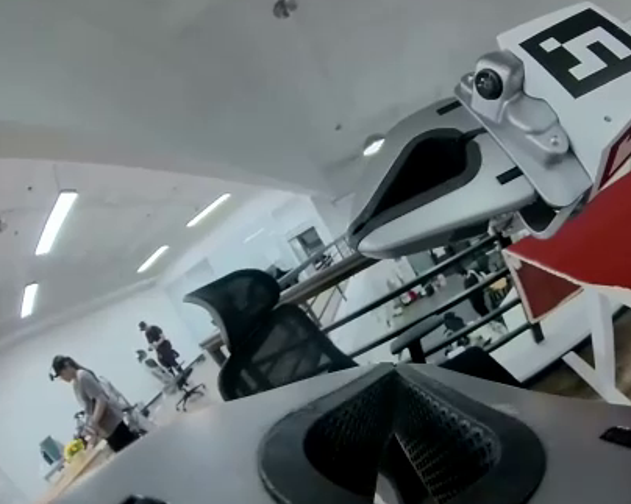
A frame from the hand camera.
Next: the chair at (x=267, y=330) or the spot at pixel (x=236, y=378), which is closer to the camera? From the camera's viewpoint, the closer of the chair at (x=267, y=330) and the spot at pixel (x=236, y=378) is the spot at pixel (x=236, y=378).
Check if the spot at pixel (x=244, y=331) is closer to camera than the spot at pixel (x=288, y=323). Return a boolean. true
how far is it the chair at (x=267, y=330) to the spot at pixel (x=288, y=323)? The segment joining the chair at (x=267, y=330) and the spot at pixel (x=288, y=323) has a length of 13.0 centimetres.
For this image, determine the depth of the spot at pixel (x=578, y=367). The spot at pixel (x=578, y=367) lies at roughly 68.2 centimetres from the camera.
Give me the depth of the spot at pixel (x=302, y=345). As far as I can tell, the spot at pixel (x=302, y=345) is 88.7 centimetres from the camera.
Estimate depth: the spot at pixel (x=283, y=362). The range from the camera to the spot at pixel (x=283, y=362) is 74.0 centimetres.
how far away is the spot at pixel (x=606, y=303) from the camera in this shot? The photo places the spot at pixel (x=606, y=303) at a depth of 42.3 centimetres.
